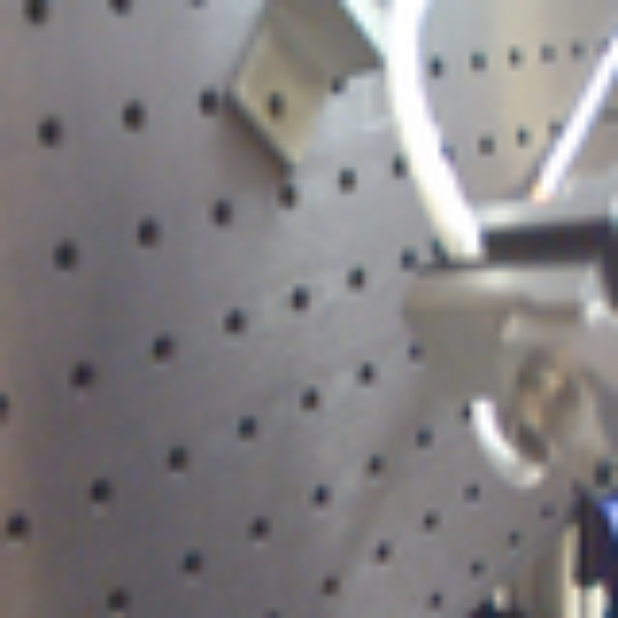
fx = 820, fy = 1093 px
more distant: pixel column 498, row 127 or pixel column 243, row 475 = pixel column 498, row 127
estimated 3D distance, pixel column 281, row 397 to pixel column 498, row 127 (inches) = 5.0
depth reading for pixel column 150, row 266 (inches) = 8.6
